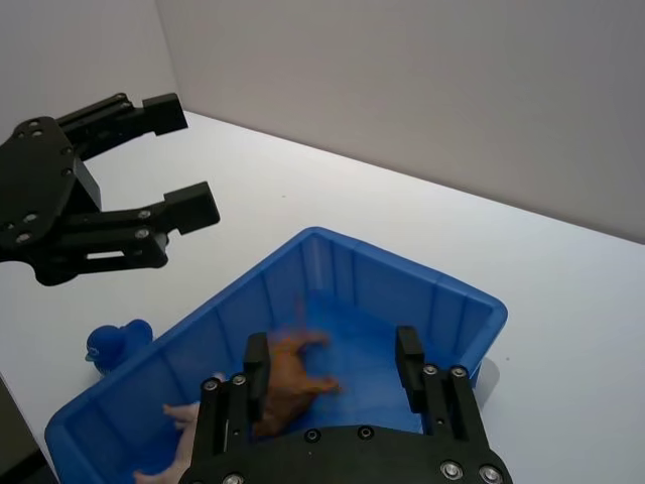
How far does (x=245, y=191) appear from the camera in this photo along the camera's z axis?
21.86 inches

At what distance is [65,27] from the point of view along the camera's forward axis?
0.66 m

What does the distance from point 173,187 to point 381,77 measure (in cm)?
33.1

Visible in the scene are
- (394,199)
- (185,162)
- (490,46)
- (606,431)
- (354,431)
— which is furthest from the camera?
(185,162)

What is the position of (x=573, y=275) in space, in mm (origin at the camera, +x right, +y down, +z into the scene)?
(243, 32, 377)

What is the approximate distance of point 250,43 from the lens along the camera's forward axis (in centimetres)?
63.8

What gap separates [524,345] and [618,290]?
118mm

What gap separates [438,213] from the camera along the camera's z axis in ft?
1.56

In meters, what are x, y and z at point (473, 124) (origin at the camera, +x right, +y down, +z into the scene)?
(0.180, -0.139, 0.467)

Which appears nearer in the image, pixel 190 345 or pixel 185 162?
pixel 190 345

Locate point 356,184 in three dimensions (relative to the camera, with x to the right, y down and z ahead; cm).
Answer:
(4.9, -8.0, 54.6)

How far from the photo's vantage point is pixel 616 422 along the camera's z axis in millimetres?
267

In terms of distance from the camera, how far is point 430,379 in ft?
0.48

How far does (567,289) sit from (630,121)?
16.8 centimetres

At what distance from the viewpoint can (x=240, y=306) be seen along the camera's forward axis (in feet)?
1.00

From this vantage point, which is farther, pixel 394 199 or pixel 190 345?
pixel 394 199

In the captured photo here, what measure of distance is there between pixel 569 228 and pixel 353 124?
0.31 m

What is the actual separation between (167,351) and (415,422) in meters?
0.18

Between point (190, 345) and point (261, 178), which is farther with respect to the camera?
point (261, 178)

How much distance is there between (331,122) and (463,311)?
0.41 meters

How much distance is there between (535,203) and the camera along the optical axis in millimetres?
464

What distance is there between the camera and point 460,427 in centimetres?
13.0

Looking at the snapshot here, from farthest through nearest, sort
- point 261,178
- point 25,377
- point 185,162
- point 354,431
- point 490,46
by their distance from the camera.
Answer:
point 185,162 → point 261,178 → point 490,46 → point 25,377 → point 354,431
